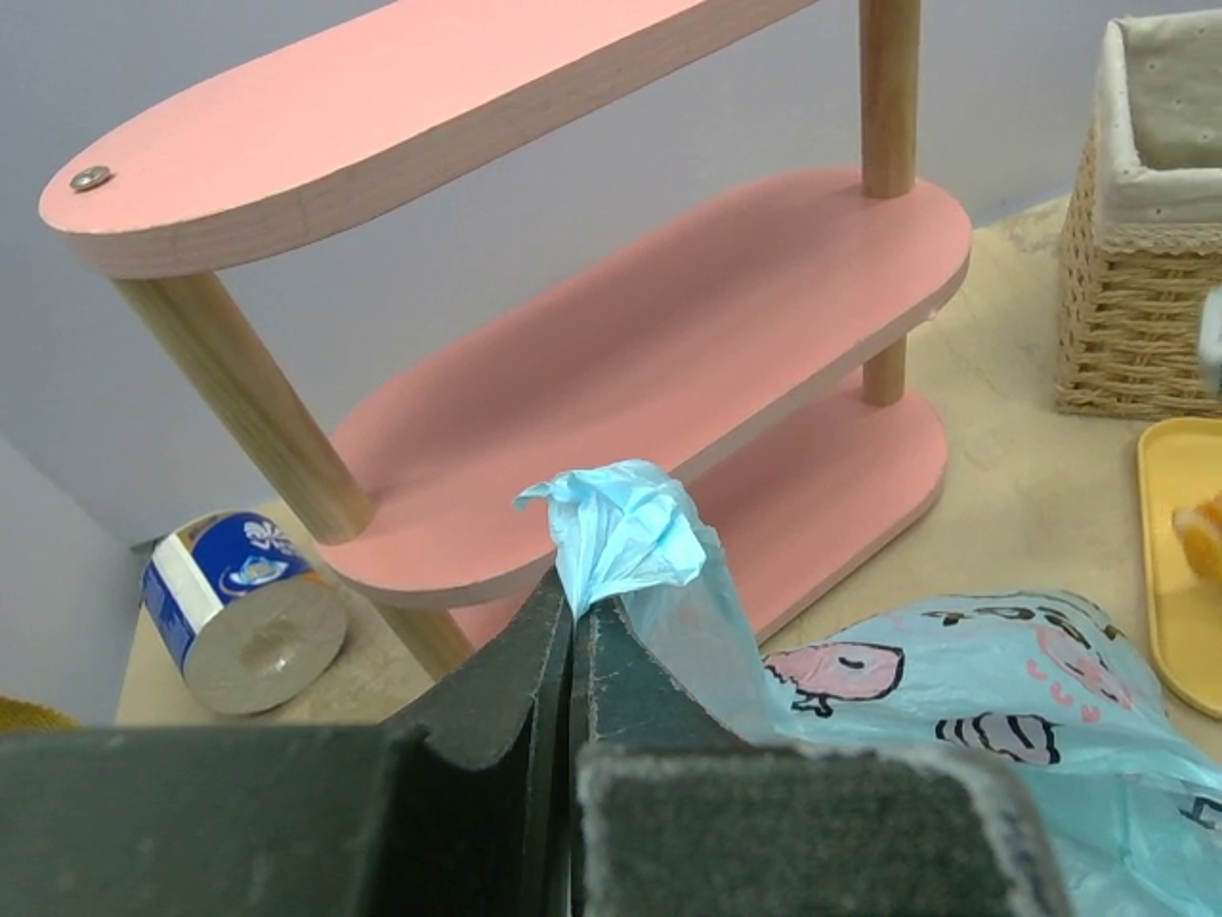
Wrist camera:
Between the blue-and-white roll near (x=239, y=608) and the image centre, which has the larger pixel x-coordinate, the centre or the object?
the centre
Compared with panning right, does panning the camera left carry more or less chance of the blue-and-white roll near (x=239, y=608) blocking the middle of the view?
more
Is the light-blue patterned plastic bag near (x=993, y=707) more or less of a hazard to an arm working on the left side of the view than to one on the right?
less
